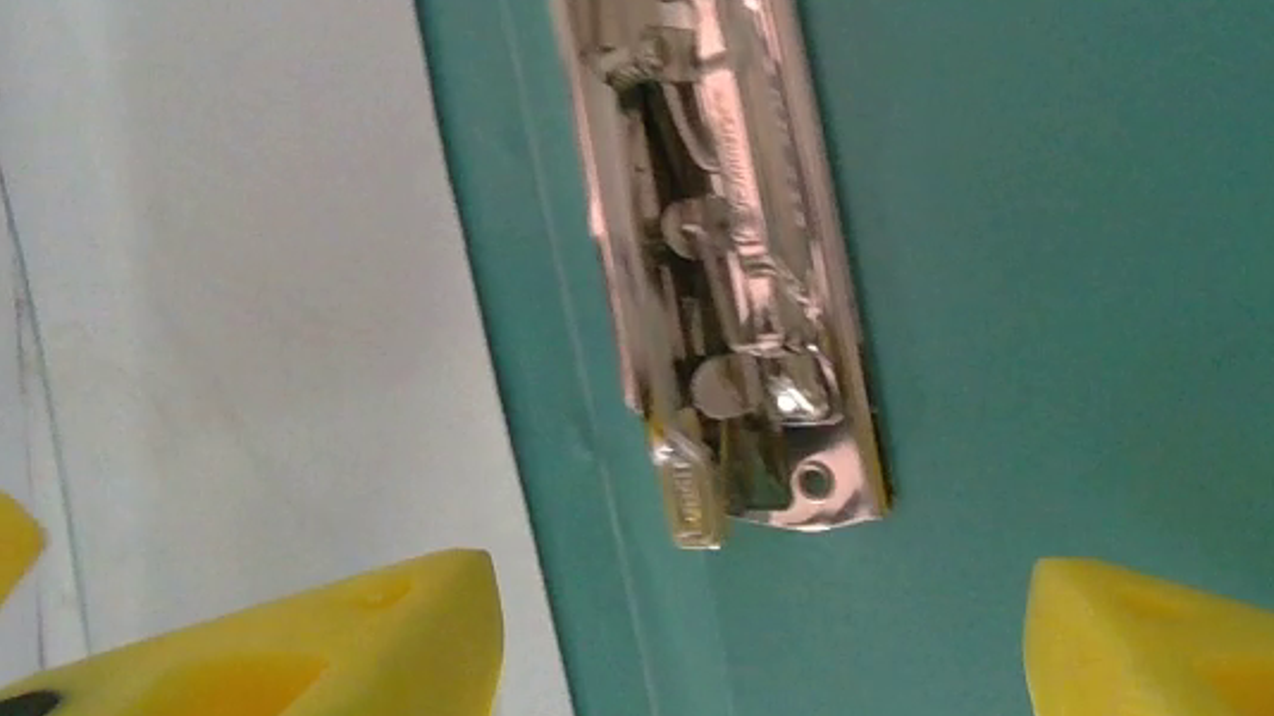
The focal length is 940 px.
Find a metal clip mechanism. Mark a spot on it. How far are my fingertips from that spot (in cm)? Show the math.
Where the fingertips would meet: pixel (764, 601), depth: about 9.3 cm
Metal clip mechanism: pixel (714, 213), depth: about 12.3 cm
Ahead = object depth - fingertip depth = 12.3 - 9.3 = 3.0 cm
Right of the fingertips: about -0.6 cm
Down from the fingertips: about -3.9 cm
Distance = sqrt(ahead^2 + right^2 + down^2) = sqrt(3.0^2 + (-0.6)^2 + (-3.9)^2) = 5.0 cm
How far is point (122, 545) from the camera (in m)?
0.269
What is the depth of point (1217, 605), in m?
0.078
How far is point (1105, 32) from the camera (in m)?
0.103
